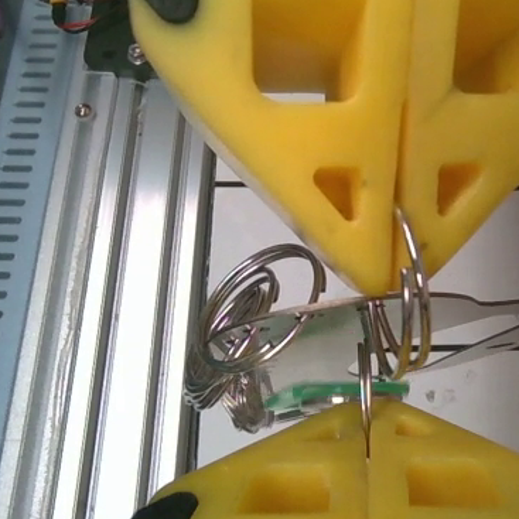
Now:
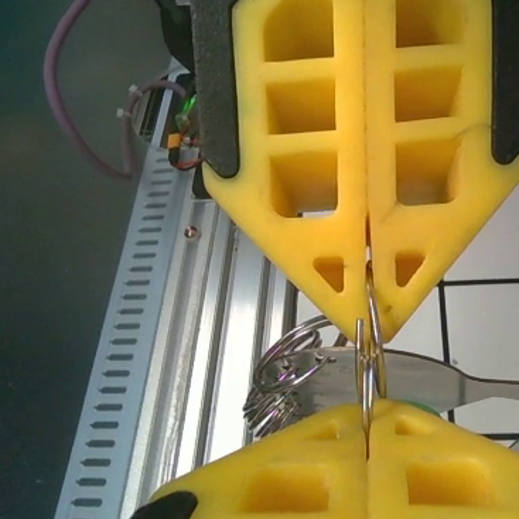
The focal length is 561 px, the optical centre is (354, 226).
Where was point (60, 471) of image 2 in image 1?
out of view
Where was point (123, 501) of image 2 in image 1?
[9, 419]
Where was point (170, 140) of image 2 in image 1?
out of view
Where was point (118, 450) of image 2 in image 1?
out of view
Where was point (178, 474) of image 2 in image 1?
[75, 388]
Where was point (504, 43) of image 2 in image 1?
moved
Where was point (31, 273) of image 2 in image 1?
out of view
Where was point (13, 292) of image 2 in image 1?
out of view
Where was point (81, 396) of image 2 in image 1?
out of view
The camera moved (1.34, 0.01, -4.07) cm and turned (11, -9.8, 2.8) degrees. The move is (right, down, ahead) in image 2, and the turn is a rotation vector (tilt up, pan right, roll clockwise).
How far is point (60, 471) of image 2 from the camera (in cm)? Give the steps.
Same point in image 1: out of view, so can't triangulate
Depth by eye ≈ 34.1 cm
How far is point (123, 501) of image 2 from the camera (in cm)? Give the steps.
Same point in image 1: (9, 419)
Lens distortion: small
Without the rotation = (9, 419) rotated by (-11, 9.8, -2.8) degrees = (118, 541)
Shift in y = 541 - 501 = 40 px
Pixels from centre = 541 - 226 = 315 px
Depth = (focal length × move down - pixels from centre × move ahead) / shift = (561 × 0.01 - 315 × (-4.07)) / 40 = (5.61 - (-1282.05)) / 40 = 1287.66 / 40 = 32.2 cm
